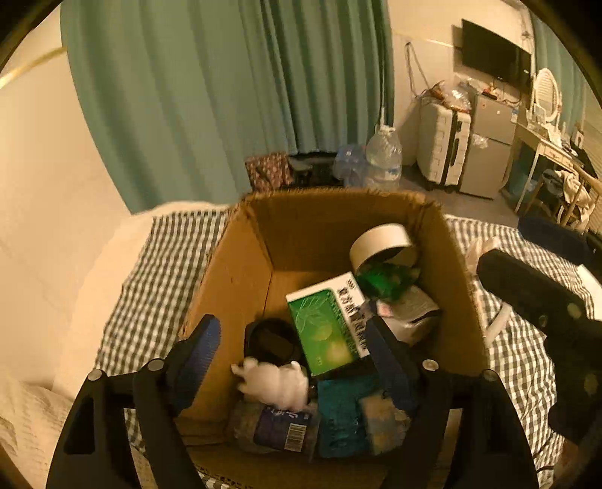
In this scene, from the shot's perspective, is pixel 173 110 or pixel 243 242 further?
pixel 173 110

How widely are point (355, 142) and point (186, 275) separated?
1839 mm

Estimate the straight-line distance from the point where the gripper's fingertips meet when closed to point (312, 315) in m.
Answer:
0.09

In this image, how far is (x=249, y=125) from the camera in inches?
50.91

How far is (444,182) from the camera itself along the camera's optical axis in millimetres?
1345

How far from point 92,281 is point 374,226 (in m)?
0.55

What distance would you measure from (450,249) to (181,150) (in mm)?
865

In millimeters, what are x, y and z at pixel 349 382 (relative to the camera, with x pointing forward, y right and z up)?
(224, 64, -137)

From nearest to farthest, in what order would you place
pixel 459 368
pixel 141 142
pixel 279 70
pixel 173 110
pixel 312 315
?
pixel 459 368 < pixel 312 315 < pixel 141 142 < pixel 173 110 < pixel 279 70

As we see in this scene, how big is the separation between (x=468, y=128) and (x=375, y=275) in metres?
1.54

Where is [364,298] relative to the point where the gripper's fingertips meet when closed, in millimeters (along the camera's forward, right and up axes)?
(90, 73, -6)

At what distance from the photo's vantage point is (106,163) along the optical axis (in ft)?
1.59

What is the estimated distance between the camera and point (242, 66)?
3.330ft

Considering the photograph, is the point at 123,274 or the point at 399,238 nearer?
the point at 399,238

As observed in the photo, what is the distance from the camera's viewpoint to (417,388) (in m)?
0.07

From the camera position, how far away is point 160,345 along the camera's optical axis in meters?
0.28

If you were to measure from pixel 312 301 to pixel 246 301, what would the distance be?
7.7cm

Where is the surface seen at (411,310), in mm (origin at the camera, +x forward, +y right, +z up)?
(204, 119, -52)

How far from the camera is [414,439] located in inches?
1.65

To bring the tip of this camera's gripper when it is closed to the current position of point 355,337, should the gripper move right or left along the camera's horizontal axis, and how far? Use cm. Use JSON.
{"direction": "right", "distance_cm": 5.9}

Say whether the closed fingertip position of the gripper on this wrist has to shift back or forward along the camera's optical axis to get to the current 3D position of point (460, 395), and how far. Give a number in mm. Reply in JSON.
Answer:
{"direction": "back", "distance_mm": 74}

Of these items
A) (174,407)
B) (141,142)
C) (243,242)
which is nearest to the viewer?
(174,407)

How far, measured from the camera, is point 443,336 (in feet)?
0.59

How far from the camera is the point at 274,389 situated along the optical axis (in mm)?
192

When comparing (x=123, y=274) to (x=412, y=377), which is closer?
(x=412, y=377)

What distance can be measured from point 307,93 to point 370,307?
6.211ft

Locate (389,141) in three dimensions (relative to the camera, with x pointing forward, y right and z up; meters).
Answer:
(1.187, 0.594, 0.701)
